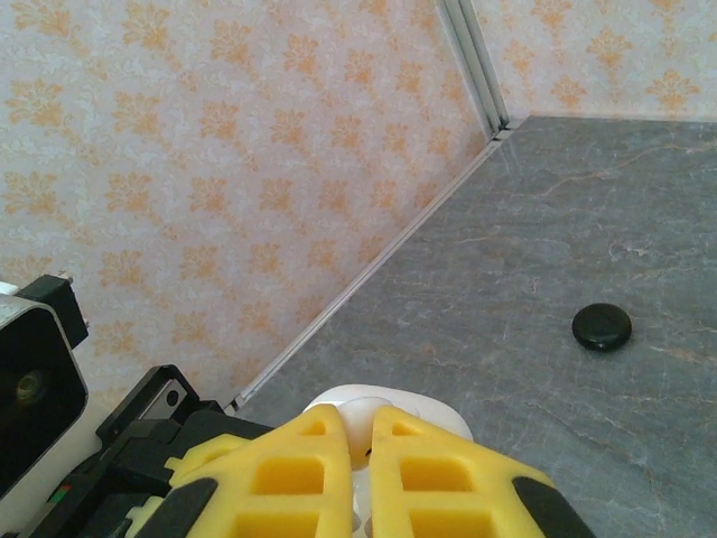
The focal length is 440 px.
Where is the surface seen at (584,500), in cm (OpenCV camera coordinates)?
(16.9, 18.0, 33.1)

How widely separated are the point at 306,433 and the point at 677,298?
441 mm

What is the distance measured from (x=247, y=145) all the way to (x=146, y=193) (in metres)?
0.142

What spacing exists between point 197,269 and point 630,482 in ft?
1.743

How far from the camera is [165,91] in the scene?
513 millimetres

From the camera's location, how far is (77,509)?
0.119m

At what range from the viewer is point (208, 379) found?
657mm

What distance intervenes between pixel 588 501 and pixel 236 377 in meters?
0.510

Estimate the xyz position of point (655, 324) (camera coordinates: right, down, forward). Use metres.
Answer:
(0.266, 0.054, 0.394)

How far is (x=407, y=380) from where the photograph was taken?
19.25 inches

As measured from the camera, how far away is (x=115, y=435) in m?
0.153

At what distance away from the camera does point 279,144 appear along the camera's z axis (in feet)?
2.000

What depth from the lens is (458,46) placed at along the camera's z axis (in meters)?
0.710

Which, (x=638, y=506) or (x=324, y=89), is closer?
(x=638, y=506)

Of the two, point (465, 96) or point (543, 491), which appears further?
point (465, 96)

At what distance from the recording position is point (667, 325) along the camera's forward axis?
0.389 metres

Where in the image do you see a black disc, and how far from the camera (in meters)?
(603, 326), 0.398 meters

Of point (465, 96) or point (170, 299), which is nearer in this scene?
point (170, 299)
